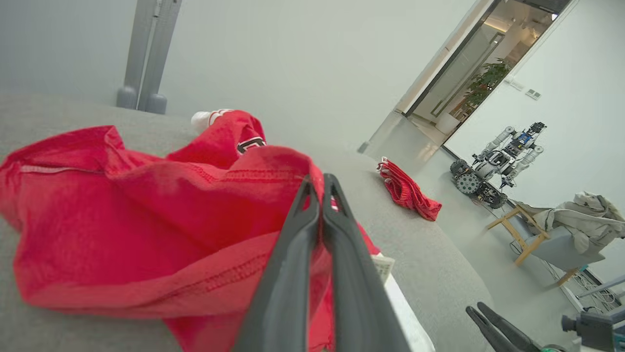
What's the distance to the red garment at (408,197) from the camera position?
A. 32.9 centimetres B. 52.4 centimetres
B. 52.4 centimetres
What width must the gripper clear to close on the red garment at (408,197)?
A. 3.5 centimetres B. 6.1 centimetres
B. 6.1 centimetres
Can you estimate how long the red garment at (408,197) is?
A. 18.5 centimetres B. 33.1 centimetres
A. 18.5 centimetres
